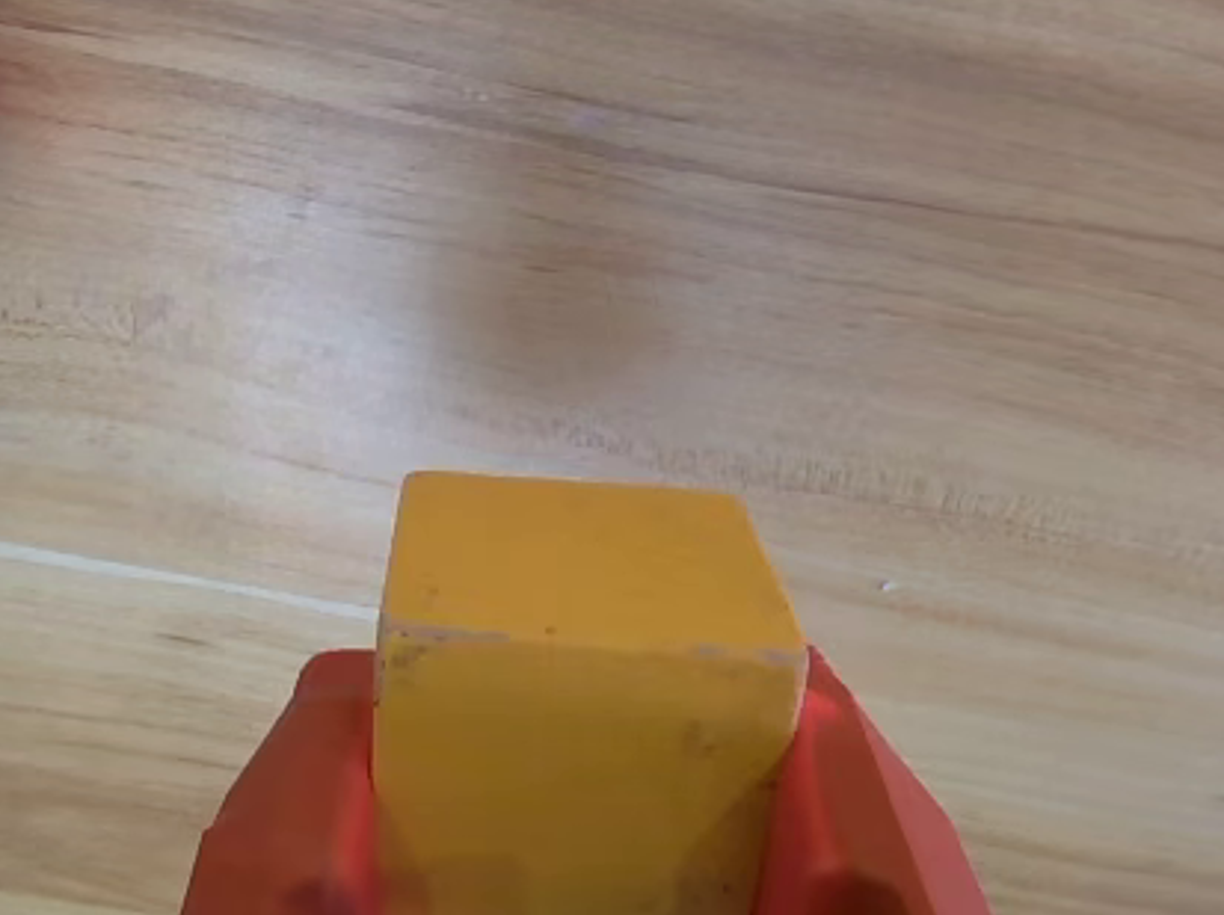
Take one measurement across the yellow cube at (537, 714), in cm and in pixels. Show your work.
True span ~ 4.1 cm
Edges: (378, 704), (789, 732)
Span in the image = sqrt((789 - 378)**2 + (732 - 704)**2) = 412 px
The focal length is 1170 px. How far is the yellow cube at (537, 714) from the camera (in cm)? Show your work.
Depth = focal length * true span / span in the image = 1170 * 4.1 / 412 = 11.6 cm
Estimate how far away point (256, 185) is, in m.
0.203
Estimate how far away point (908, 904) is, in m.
0.097
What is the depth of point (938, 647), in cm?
24.5
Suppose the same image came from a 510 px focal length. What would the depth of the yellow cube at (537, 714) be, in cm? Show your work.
Depth = focal length * true span / span in the image = 510 * 4.1 / 412 = 5.1 cm
